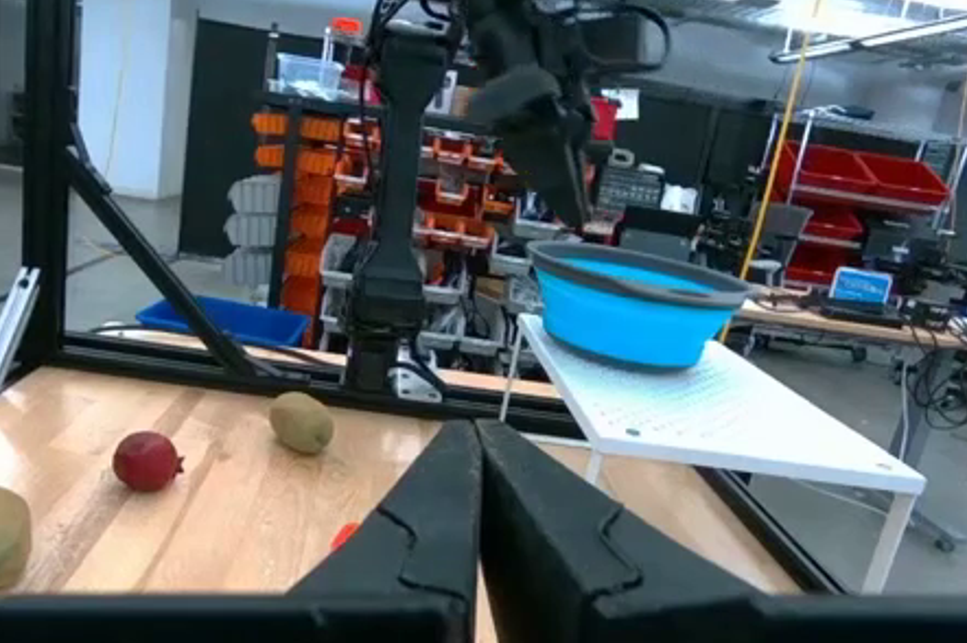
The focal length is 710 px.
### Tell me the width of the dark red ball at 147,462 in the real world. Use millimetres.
49 mm

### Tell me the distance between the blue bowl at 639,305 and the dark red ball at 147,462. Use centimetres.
40.0 cm

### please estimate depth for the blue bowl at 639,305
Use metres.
0.550 m

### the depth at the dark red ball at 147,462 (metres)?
0.545 m

